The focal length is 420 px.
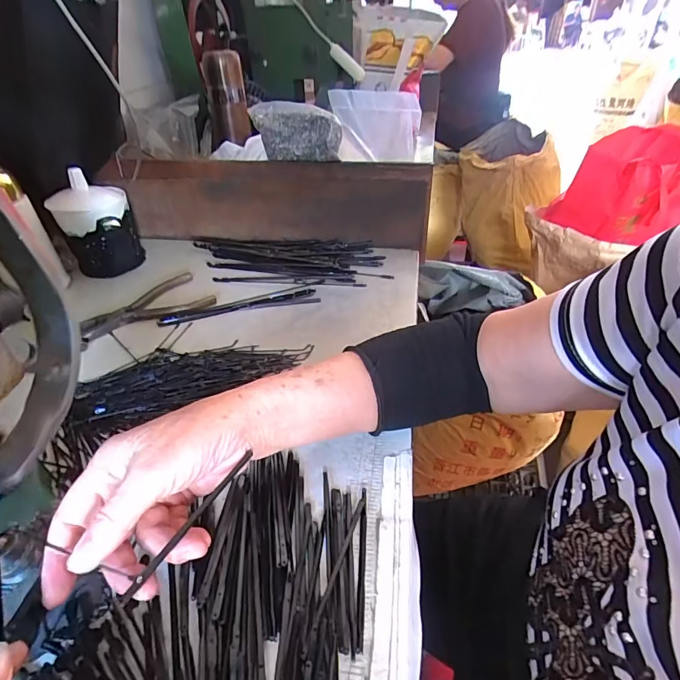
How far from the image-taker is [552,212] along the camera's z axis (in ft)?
3.289

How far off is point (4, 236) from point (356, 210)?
0.446 m

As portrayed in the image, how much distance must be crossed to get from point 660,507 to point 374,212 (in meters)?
0.480

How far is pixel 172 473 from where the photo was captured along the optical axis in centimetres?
22.7

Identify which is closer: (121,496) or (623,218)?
(121,496)

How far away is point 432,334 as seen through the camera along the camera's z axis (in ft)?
1.142

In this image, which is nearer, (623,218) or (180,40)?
(180,40)

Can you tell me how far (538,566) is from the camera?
27.2 cm

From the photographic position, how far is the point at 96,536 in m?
0.216

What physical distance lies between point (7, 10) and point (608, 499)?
64.5 centimetres

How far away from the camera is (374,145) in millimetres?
615

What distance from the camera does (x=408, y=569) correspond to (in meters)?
0.263

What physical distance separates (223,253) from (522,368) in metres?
0.442

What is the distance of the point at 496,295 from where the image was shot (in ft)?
2.680

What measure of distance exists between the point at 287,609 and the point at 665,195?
3.272 feet

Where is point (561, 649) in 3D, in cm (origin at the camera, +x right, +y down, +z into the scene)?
(12.0, 16.8, 22.5)

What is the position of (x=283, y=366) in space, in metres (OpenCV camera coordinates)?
(-0.057, 0.027, 0.415)

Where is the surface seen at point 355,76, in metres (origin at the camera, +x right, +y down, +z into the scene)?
(0.034, -0.560, 0.882)

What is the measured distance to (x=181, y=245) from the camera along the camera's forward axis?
634 mm

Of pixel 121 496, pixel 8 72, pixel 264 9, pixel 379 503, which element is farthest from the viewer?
pixel 264 9

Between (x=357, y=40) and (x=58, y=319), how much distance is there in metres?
1.132

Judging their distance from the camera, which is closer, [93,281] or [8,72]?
[8,72]

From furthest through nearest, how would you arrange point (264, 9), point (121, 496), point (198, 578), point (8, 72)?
point (264, 9) > point (8, 72) > point (198, 578) > point (121, 496)
